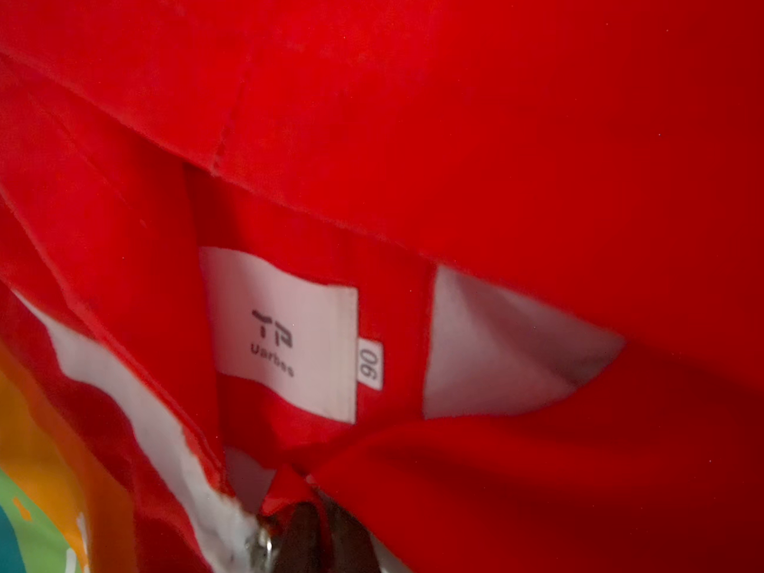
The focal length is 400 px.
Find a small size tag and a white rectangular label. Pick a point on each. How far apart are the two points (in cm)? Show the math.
Small size tag: pixel (369, 349), depth ≈ 8.9 cm
White rectangular label: pixel (283, 322), depth ≈ 9.9 cm
Offset across the image ≈ 2.1 cm
Depth offset = 9.9 − 8.9 = 1.0 cm
Total distance = √(offset across the image² + depth offset²) = √(2.1² + 1.0²) = 2.3 cm
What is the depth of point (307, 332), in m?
0.096
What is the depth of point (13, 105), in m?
0.082
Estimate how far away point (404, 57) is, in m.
0.053
